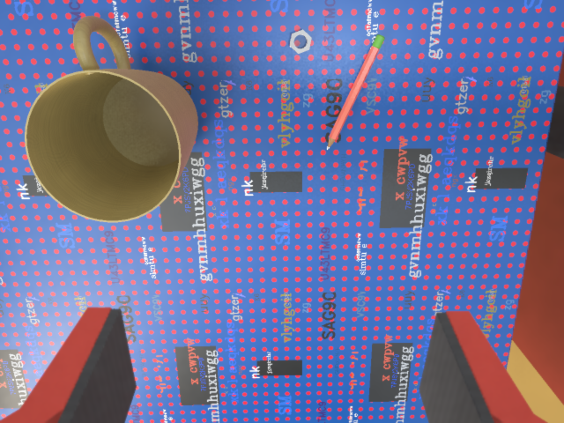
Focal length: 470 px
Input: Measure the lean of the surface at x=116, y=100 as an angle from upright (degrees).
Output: About 90 degrees.
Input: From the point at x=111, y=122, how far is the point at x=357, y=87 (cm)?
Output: About 20.9 cm.
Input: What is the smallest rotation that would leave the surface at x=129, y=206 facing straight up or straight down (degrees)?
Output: About 88 degrees.
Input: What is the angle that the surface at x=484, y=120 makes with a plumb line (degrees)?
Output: About 90 degrees.
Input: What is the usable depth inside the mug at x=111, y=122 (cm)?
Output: About 11.4 cm.
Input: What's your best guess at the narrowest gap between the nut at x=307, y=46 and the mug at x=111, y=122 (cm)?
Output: About 9.1 cm.
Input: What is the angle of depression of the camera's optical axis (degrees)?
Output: About 70 degrees.
